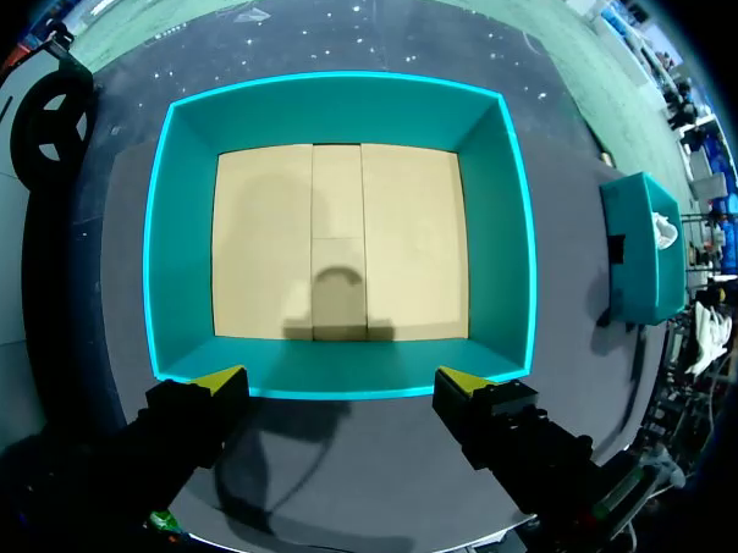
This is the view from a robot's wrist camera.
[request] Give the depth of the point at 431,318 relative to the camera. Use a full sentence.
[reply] Measured from the camera, the point at 431,318 is 33.6 centimeters away.
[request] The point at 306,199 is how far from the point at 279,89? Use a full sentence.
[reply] The point at 279,89 and the point at 306,199 are 14.9 centimeters apart.
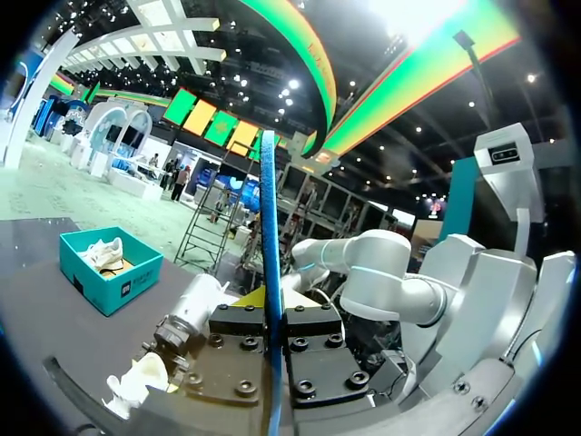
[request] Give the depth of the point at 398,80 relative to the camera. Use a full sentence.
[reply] Measured from the camera, the point at 398,80 is 278.1 centimeters away.
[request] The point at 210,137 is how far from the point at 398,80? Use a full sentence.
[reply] The point at 398,80 and the point at 210,137 are 621.5 centimeters apart.
